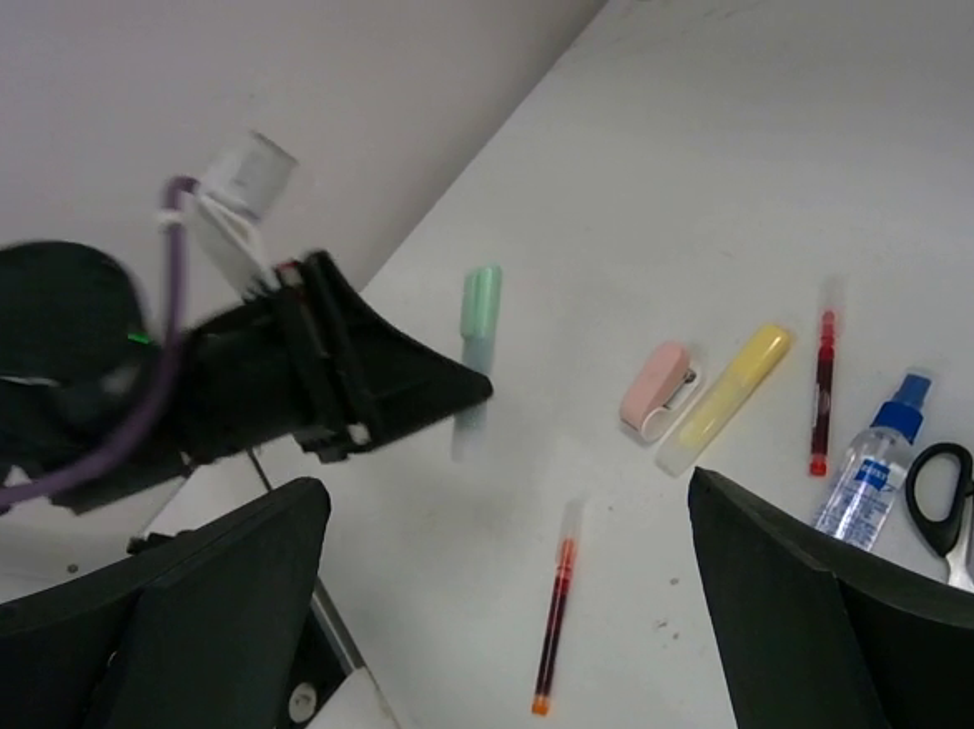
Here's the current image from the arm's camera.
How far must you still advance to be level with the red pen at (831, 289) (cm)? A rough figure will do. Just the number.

26

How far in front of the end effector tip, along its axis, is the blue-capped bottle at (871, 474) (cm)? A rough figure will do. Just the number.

11

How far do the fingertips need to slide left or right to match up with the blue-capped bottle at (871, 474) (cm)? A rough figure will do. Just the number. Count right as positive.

18

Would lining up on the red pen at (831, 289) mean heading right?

yep

